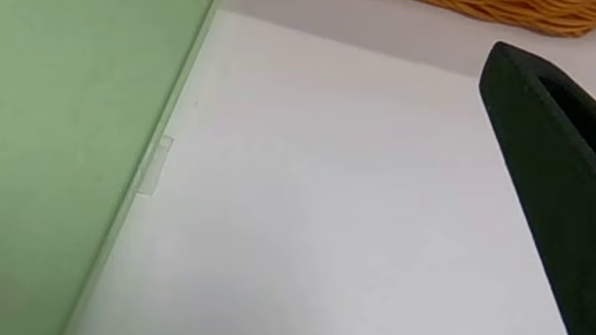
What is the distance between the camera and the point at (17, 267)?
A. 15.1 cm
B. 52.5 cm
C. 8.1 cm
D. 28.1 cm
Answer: D
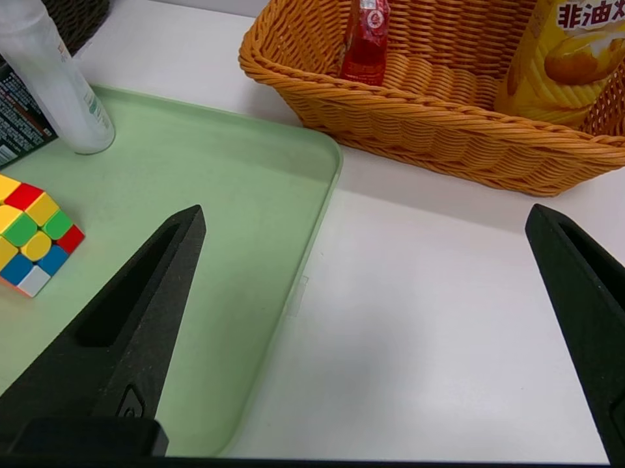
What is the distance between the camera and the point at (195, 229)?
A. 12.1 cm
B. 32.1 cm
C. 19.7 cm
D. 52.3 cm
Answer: A
